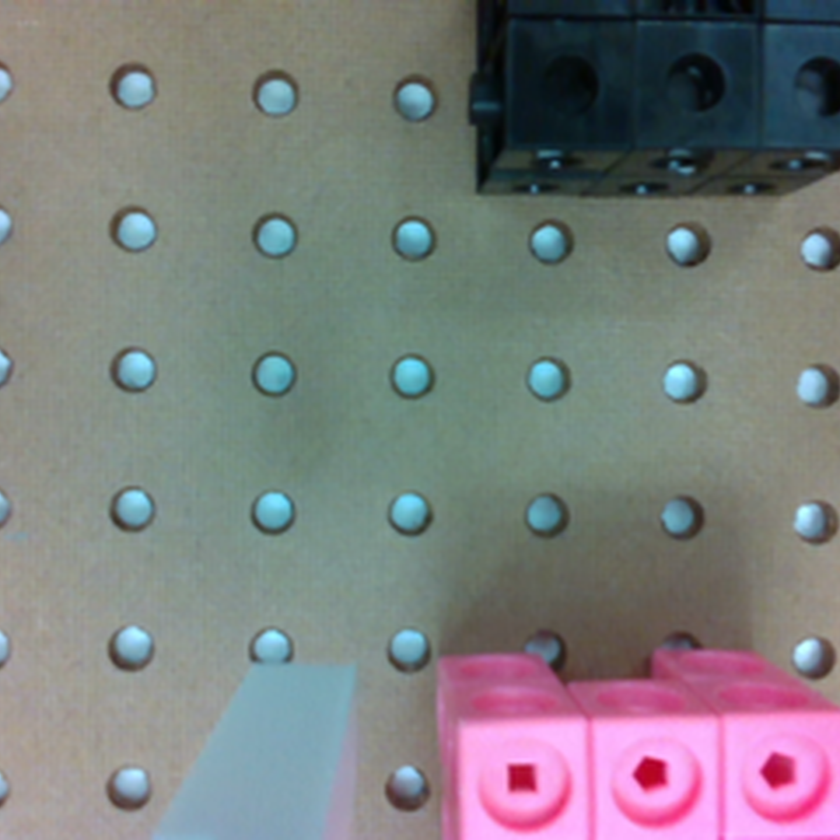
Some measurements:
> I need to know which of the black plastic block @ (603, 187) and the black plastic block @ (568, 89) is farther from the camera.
The black plastic block @ (603, 187).
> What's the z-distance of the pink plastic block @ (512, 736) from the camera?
15.4 cm.
